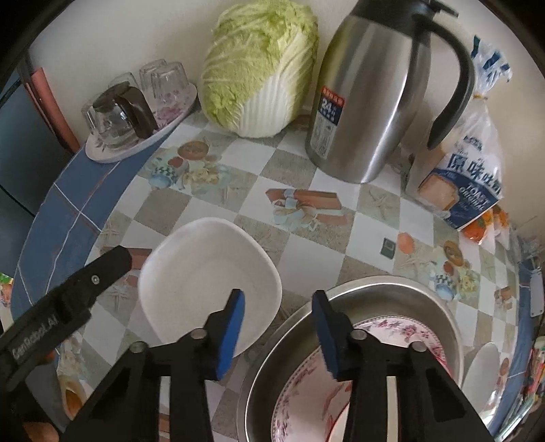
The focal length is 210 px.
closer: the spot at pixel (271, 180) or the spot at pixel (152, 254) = spot at pixel (152, 254)
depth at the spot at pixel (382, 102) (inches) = 6
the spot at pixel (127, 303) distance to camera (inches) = 8
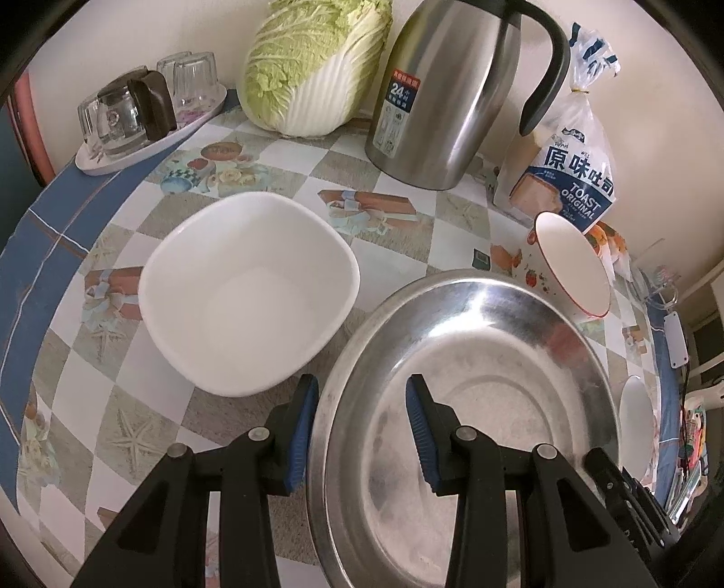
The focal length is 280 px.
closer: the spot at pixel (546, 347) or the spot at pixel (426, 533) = spot at pixel (426, 533)
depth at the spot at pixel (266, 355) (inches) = 7
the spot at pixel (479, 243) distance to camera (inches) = 10
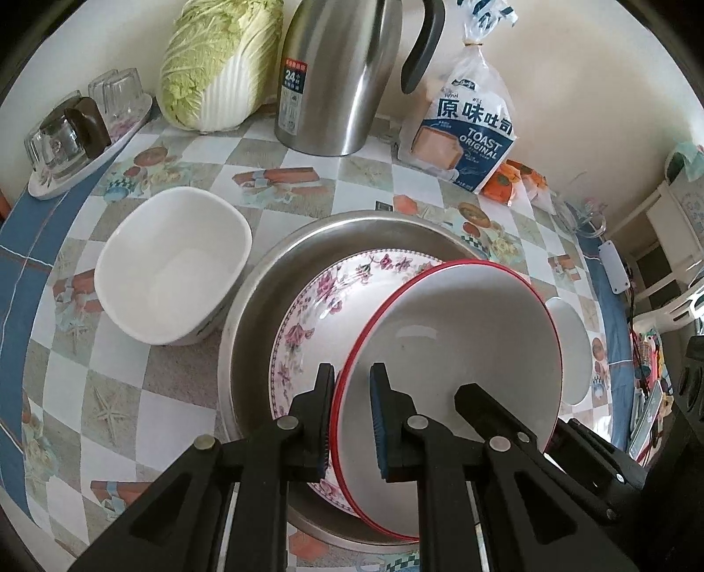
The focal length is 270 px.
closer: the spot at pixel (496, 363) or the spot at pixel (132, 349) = spot at pixel (496, 363)
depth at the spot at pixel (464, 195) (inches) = 13
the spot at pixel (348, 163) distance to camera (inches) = 12
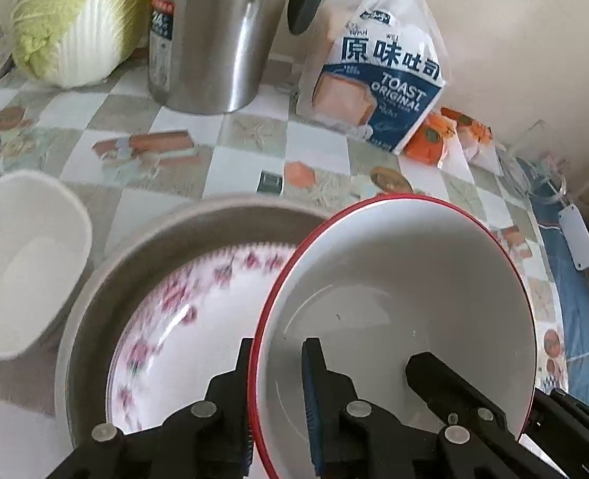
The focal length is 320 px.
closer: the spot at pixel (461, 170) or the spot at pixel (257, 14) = spot at pixel (257, 14)
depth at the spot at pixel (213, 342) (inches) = 7
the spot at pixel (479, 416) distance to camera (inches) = 3
